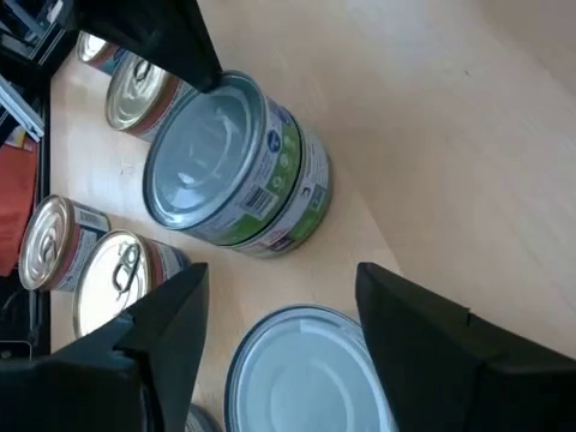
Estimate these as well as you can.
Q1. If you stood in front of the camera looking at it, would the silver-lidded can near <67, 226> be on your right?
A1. yes

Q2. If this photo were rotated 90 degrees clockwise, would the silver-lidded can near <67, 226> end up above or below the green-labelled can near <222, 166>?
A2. above

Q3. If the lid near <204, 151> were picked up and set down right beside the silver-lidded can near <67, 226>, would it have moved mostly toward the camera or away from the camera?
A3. away from the camera

